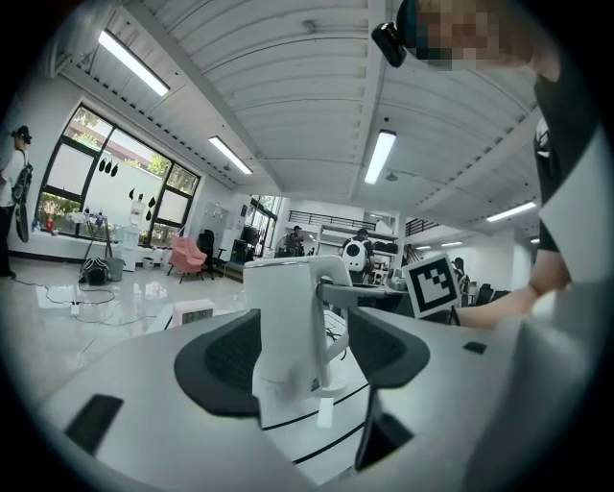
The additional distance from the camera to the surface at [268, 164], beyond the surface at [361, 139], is 1.3 m.
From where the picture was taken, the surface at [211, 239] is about 3.3 m away.
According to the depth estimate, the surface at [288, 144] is 2.2 m from the camera.
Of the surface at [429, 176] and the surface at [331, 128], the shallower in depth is the surface at [331, 128].
